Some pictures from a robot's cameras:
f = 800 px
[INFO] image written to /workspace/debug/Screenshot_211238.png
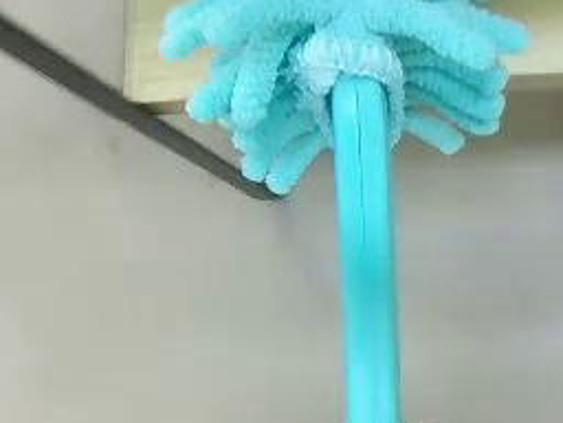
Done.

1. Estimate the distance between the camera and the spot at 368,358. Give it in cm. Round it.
approximately 13 centimeters
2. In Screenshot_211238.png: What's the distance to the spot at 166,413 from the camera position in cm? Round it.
approximately 40 centimeters
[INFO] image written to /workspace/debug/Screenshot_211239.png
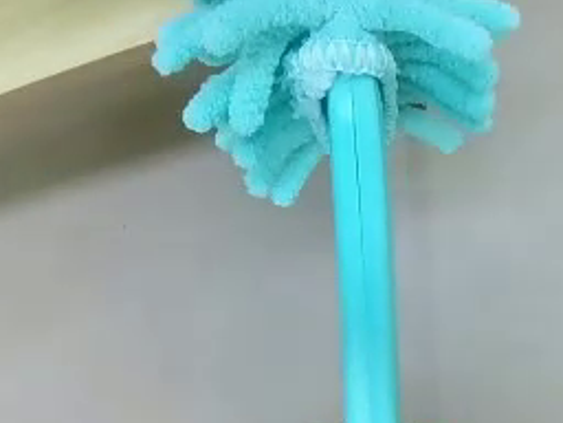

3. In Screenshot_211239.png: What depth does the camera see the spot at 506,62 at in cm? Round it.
approximately 38 centimeters
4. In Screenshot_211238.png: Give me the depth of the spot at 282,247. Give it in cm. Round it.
approximately 39 centimeters
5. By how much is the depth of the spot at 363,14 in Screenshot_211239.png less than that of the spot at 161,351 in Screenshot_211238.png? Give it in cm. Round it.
25 centimeters
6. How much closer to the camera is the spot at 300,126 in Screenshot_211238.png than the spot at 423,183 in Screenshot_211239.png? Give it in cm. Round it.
22 centimeters
